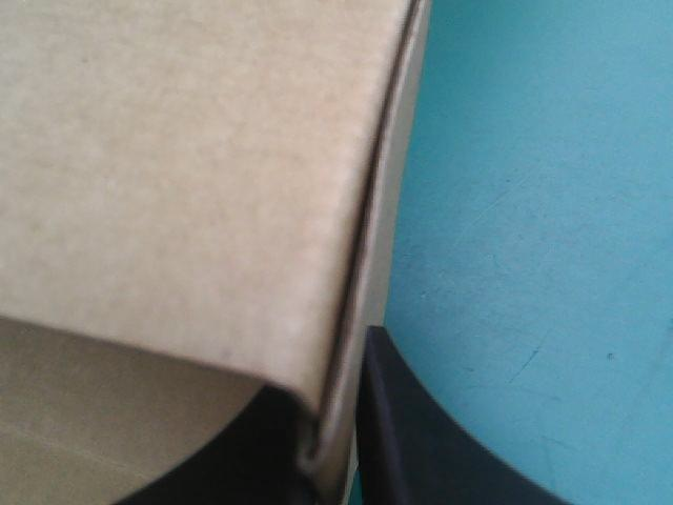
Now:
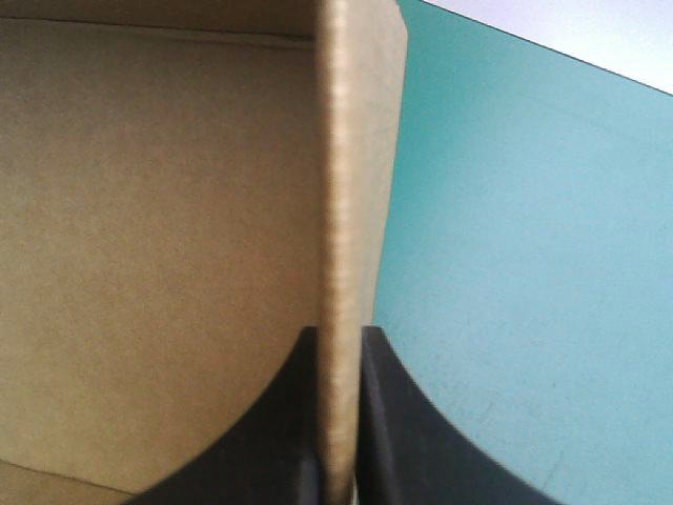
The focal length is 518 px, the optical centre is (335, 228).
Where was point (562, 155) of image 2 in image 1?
out of view
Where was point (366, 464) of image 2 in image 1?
on the gripper
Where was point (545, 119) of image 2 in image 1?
out of view
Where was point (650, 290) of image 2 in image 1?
out of view
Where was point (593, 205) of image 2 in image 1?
out of view
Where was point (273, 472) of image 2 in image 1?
on the gripper
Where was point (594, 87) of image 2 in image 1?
out of view
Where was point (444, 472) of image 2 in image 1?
on the gripper
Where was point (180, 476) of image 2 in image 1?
on the gripper
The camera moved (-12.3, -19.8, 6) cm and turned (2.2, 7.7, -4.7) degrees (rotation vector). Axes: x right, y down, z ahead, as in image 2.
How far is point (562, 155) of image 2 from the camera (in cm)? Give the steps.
Same point in image 1: out of view, so can't triangulate
Depth by eye ≈ 38.4 cm
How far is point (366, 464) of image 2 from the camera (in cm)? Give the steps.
Same point in image 1: it moves with the camera, so can't triangulate
Depth by eye ≈ 8.0 cm
